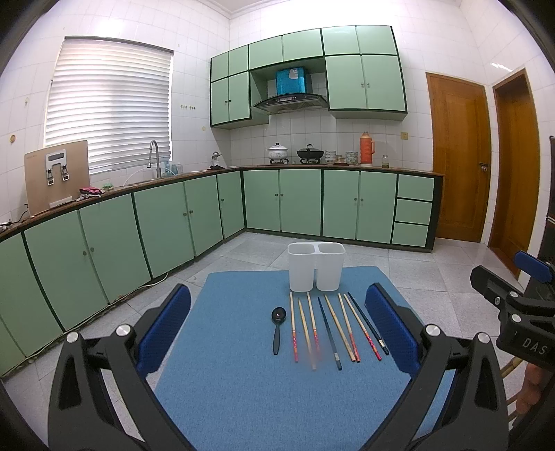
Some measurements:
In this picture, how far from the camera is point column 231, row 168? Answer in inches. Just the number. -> 89.4
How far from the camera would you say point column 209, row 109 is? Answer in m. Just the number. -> 2.382
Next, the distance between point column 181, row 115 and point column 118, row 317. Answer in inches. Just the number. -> 83.9
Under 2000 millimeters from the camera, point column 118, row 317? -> yes
